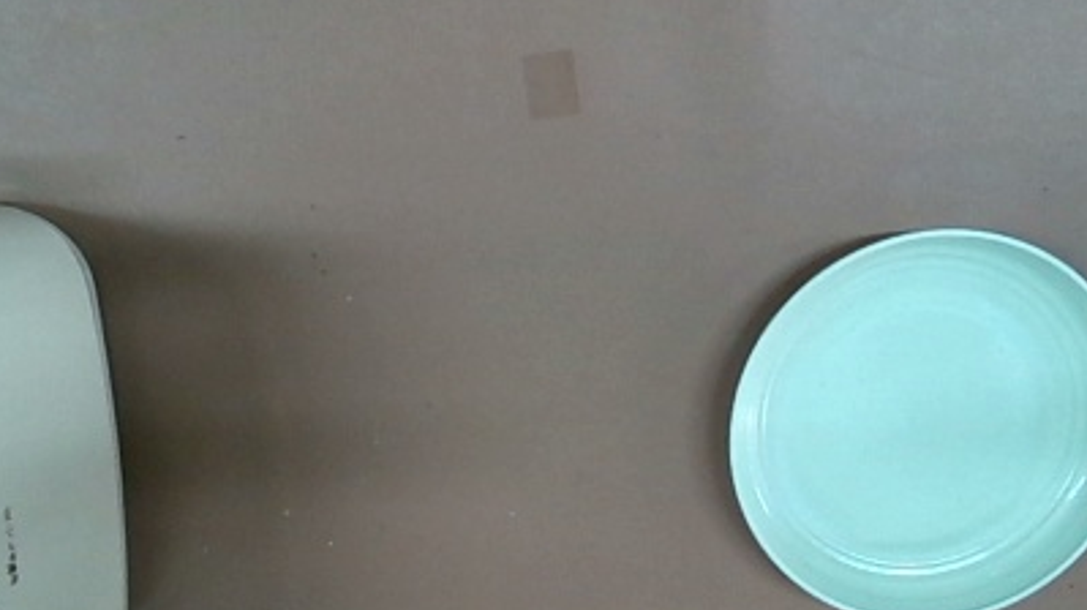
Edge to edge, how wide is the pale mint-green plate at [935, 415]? Close to 20.0cm.
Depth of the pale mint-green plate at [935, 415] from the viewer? Its depth is about 52.3cm.
